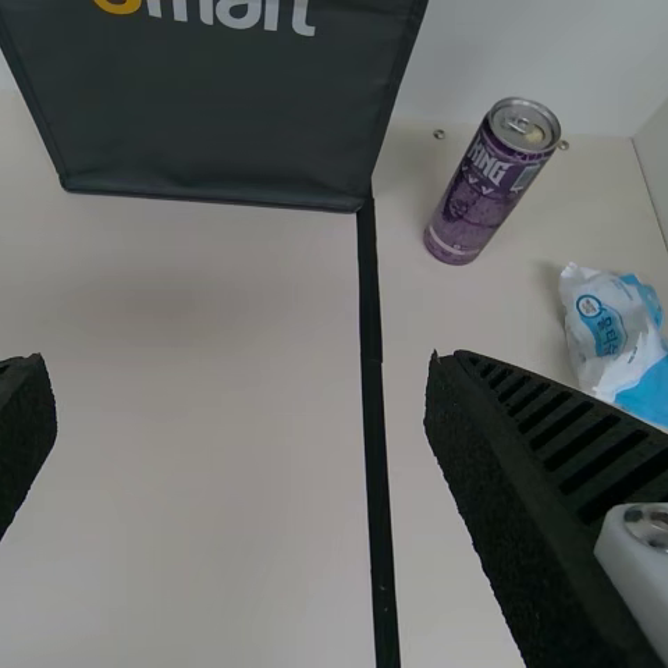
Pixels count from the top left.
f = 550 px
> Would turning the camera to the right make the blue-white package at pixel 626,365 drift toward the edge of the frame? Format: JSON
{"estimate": "no"}
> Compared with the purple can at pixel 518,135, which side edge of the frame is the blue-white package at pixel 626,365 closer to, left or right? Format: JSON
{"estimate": "right"}
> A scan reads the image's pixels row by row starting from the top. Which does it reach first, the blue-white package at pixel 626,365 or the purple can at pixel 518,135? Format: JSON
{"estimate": "the purple can"}
